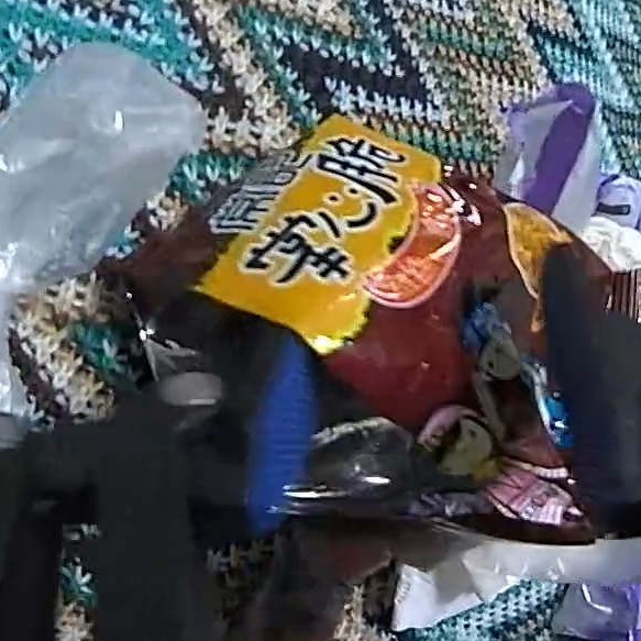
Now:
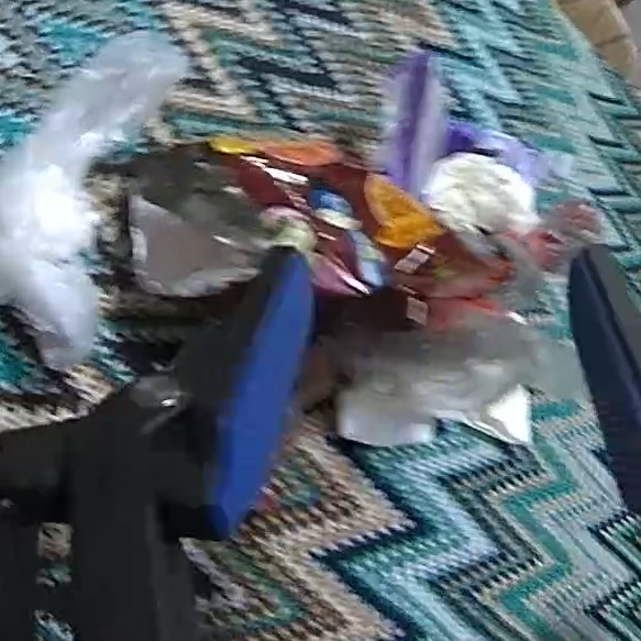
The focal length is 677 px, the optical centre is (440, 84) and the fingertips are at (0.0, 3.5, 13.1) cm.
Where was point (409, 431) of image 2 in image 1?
[469, 598]
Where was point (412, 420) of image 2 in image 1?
[474, 589]
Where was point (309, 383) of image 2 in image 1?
[363, 563]
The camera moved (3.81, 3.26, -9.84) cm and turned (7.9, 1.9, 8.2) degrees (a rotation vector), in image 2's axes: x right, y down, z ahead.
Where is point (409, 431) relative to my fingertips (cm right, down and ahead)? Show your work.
In image 1: (469, 598)
Lens distortion: too large to triangulate
Depth by eye ~ 22.8 cm
Right of the camera ~ -1.1 cm
Down from the camera ~ 12.9 cm
From the fingertips = (right, down, depth) - fingertips = (-1.1, 12.9, 22.8) - (0.0, 3.5, 13.1) = (-1.1, 9.4, 9.7) cm
Would the fingertips close on that exact spot? no
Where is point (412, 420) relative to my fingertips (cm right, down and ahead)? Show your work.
In image 1: (474, 589)
Lens distortion: too large to triangulate
Depth by eye ~ 22.8 cm
Right of the camera ~ -1.0 cm
Down from the camera ~ 12.4 cm
From the fingertips = (right, down, depth) - fingertips = (-1.0, 12.4, 22.8) - (0.0, 3.5, 13.1) = (-1.0, 8.9, 9.7) cm
Would the fingertips close on that exact spot? no
